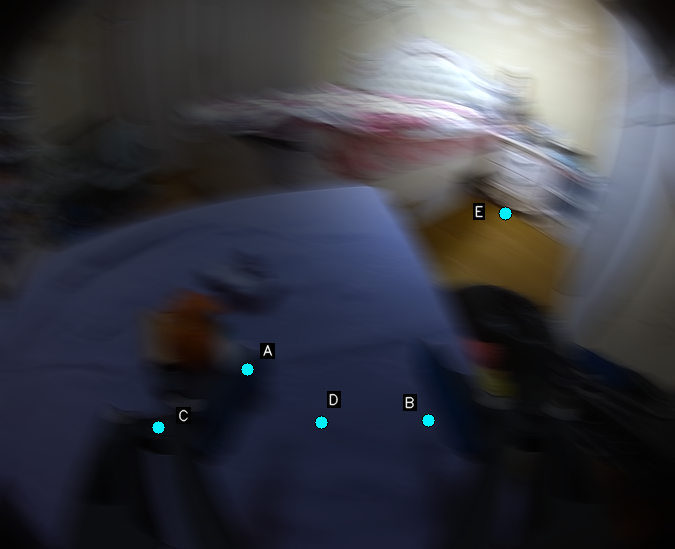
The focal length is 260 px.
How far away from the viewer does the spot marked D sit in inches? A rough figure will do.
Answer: 5 inches.
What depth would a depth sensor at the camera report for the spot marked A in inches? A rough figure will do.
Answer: 4 inches.
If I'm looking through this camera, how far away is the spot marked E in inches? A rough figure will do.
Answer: 62 inches.
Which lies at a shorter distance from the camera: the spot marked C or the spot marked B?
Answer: The spot marked C.
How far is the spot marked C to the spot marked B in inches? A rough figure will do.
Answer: 5 inches.
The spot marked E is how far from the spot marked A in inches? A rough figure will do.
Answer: 80 inches.
